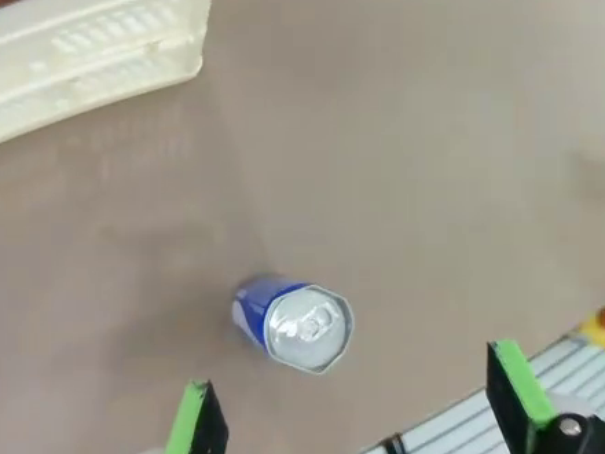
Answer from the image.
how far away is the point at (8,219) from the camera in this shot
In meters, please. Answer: 0.358 m
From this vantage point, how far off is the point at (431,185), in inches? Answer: 18.1 in
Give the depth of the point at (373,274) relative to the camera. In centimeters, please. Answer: 44.0 cm
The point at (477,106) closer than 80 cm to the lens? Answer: yes
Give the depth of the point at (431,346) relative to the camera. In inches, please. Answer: 17.8 in
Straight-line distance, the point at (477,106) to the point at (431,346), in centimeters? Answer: 24.8 cm
